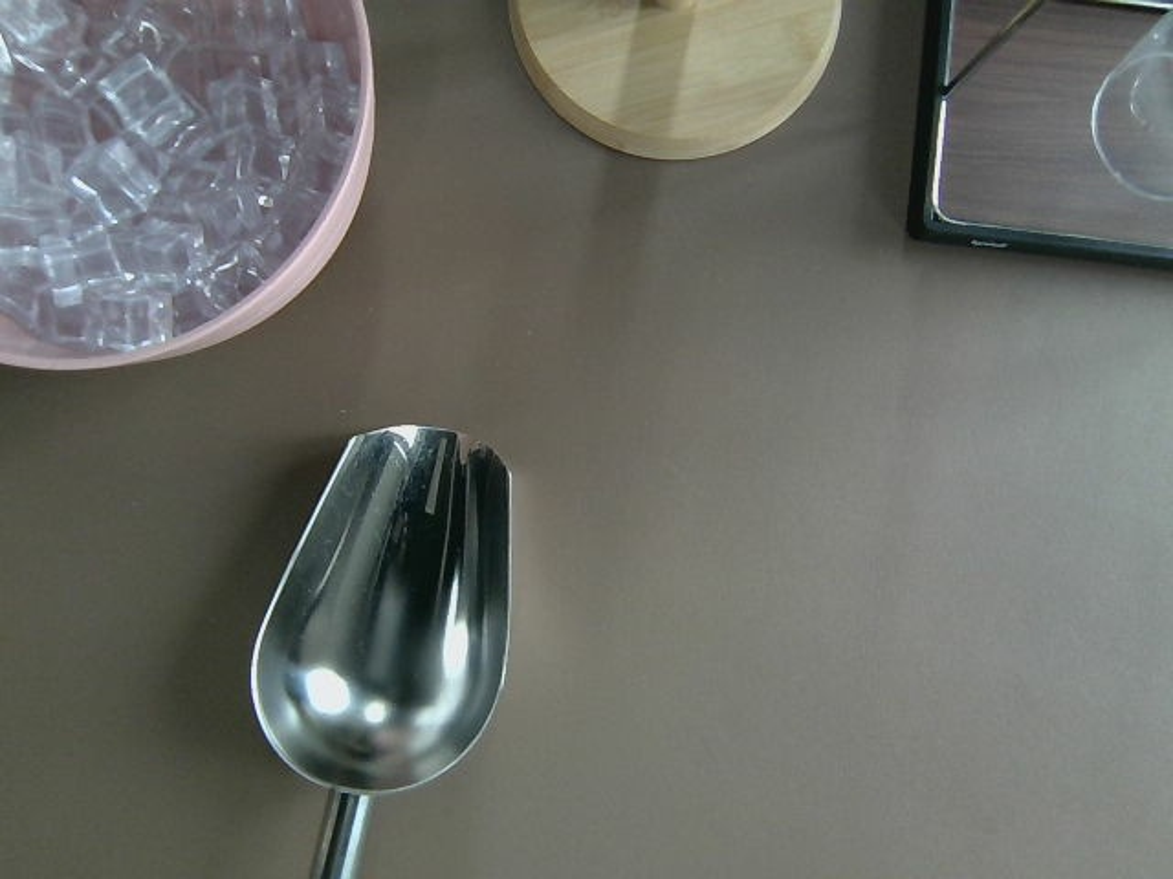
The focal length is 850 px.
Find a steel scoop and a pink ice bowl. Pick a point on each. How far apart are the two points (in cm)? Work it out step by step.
Steel scoop: pixel (385, 614), depth: about 35.0 cm
Pink ice bowl: pixel (184, 165), depth: about 33.0 cm
Difference across the image: about 19.4 cm
Depth difference = 35.0 - 33.0 = 2.0 cm
Straight-line distance = sqrt(difference across the image^2 + depth difference^2) = sqrt(19.4^2 + 2.0^2) = 19.5 cm
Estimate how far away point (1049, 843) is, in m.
0.369
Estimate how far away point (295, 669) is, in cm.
33.6
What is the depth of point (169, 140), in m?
0.332
